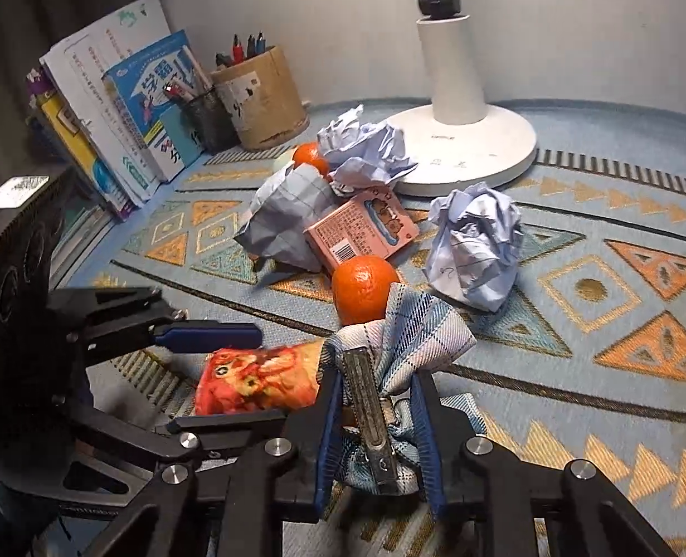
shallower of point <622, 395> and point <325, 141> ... Point <622, 395>
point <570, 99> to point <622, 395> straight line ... 298 mm
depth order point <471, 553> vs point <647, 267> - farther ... Point <647, 267>
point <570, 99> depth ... 258 mm
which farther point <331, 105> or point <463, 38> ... Point <331, 105>
